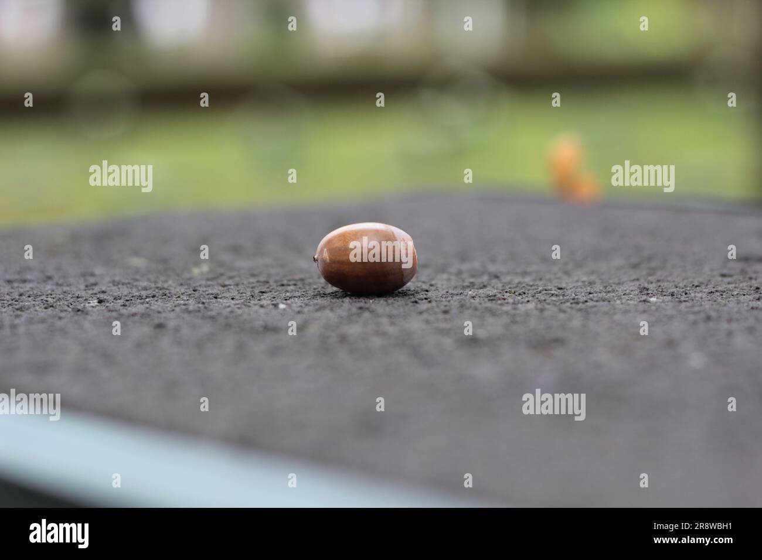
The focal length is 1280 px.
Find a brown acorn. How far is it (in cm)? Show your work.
Position in the image: (367, 258)
Edge pixels: (312, 258), (418, 260)
Size in the image = √((418 - 312)² + (260 - 258)²) = 106 px
Real size ≈ 2.4 cm
Depth = focal length × real size / size in the image = 1280 × 2.4 / 106 = 29.0 cm
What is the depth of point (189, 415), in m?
0.231
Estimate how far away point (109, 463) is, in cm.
22.2
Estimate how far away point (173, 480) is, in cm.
21.8
